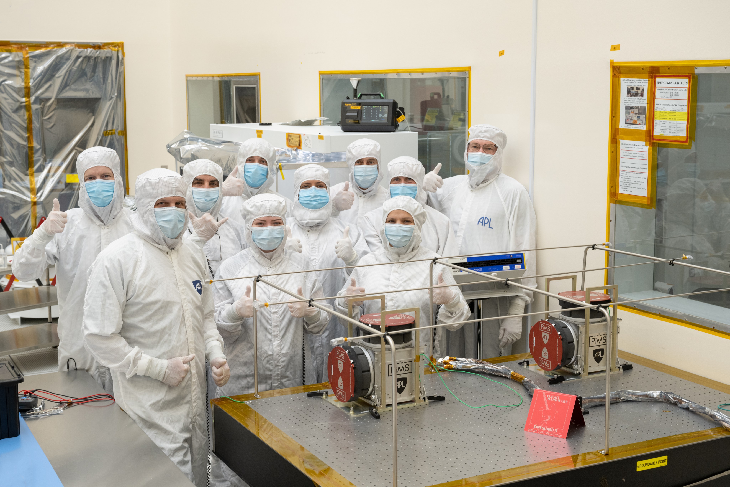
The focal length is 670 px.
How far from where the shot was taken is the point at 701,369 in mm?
2650

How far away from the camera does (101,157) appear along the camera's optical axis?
276cm

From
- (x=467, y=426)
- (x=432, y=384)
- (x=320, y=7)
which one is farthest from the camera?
(x=320, y=7)

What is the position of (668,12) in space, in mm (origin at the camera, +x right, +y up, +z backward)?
(1213, 923, -2668)

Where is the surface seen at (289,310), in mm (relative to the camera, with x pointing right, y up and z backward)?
(-298, -265, -2633)

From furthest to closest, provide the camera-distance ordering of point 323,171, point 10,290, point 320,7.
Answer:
point 320,7 → point 10,290 → point 323,171

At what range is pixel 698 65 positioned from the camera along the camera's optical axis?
2.57 m

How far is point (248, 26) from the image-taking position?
5824 mm

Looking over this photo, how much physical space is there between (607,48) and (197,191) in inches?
77.2

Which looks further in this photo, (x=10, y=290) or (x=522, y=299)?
(x=10, y=290)

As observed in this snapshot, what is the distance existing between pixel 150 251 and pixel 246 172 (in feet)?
4.53

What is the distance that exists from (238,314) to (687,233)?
1.84m

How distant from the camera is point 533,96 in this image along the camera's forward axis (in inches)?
132

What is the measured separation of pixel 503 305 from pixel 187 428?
5.63 ft

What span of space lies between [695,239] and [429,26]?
6.78ft

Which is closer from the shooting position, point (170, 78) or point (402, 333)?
point (402, 333)

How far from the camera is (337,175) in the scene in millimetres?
3770

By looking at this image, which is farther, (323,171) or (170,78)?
(170,78)

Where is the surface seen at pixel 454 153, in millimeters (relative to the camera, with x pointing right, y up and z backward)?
(538, 541, -4008)

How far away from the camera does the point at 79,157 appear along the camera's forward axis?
9.30 ft

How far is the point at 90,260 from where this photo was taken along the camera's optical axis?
274 cm

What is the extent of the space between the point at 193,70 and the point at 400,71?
119 inches

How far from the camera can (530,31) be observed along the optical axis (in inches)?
132
